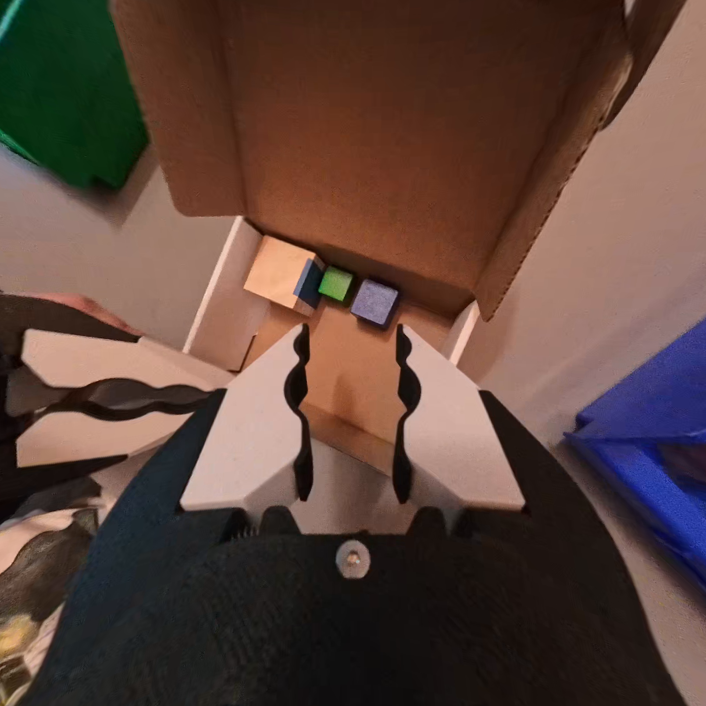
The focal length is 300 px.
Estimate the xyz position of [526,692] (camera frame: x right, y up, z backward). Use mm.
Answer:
(22, -43, -37)

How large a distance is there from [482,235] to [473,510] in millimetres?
124

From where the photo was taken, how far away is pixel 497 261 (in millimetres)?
134

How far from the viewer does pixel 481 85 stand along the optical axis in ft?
0.35

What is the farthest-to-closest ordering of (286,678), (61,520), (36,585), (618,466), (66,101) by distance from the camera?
(61,520) > (36,585) > (66,101) > (618,466) > (286,678)

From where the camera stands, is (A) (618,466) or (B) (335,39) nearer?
(B) (335,39)

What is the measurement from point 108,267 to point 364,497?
0.994 ft

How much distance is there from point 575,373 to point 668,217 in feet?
0.37

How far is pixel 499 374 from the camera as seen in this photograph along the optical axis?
199 mm

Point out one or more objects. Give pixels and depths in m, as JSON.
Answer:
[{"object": "tan cube", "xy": [277, 280], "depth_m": 0.194}, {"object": "blue cube", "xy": [373, 305], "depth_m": 0.195}, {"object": "green cube", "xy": [335, 284], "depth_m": 0.204}]

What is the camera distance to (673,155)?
18.8 cm

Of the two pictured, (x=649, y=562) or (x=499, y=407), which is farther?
(x=649, y=562)

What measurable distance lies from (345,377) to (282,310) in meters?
0.07

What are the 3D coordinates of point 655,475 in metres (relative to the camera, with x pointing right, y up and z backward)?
(0.140, -0.057, -0.137)

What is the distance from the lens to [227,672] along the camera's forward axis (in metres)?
0.04

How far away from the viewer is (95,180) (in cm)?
28.5

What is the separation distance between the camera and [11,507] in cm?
32.8

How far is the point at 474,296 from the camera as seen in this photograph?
0.16 metres
